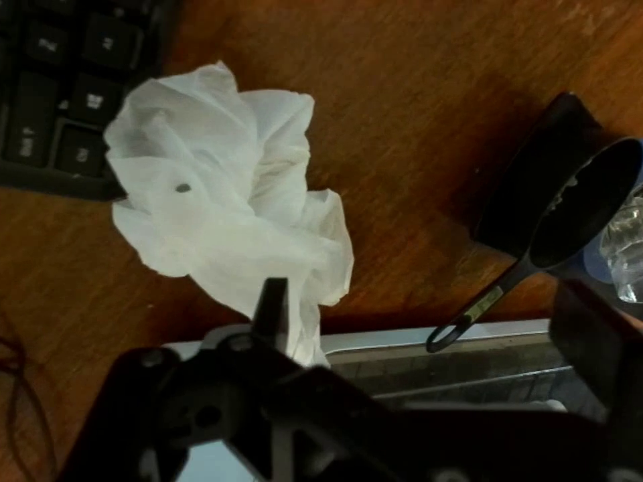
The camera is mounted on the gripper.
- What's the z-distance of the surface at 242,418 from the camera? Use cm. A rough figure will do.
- That's 12 cm.
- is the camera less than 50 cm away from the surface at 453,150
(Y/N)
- Y
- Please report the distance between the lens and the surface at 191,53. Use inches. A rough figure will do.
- Looks like 9 in.
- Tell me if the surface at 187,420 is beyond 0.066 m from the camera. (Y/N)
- Y
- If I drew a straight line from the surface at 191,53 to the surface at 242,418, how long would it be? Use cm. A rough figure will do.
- roughly 18 cm
